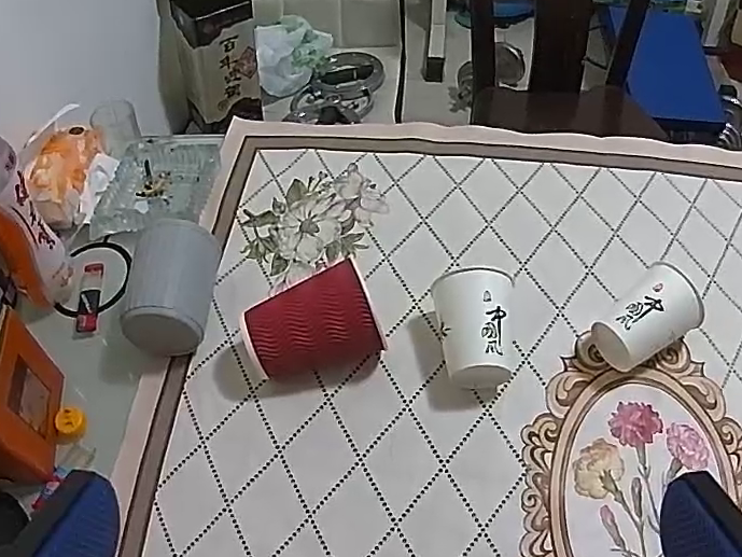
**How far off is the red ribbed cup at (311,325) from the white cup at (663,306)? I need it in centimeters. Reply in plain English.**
30.1 centimeters

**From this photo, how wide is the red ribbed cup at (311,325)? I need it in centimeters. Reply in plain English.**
My estimate is 7.3 centimeters.

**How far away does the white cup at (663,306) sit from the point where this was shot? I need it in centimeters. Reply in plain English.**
It's roughly 53.8 centimeters from the lens.

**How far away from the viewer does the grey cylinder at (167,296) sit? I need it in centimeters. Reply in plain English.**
Somewhere near 55.4 centimeters.

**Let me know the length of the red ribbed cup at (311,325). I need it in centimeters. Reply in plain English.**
close to 10.8 centimeters

